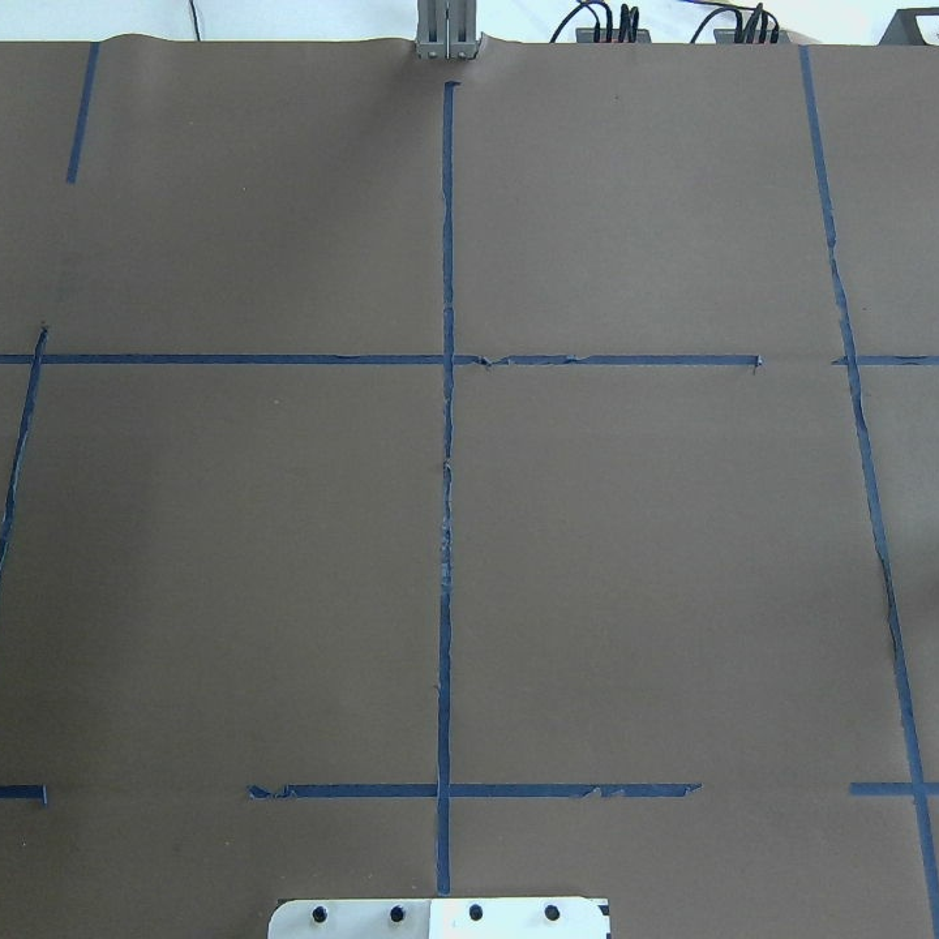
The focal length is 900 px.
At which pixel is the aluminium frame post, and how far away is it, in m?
(446, 29), 0.994 m
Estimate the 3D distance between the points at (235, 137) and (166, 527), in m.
0.44
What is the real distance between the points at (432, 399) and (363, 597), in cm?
20.5
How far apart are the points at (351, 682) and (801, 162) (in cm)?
72.3
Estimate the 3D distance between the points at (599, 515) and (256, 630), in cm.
32.8
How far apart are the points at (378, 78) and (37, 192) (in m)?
0.39
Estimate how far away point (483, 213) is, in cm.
95.5
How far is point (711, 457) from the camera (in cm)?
86.3
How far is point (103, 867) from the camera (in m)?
0.73
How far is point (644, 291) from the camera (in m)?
0.93
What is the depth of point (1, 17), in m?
1.19
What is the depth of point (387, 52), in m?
1.03
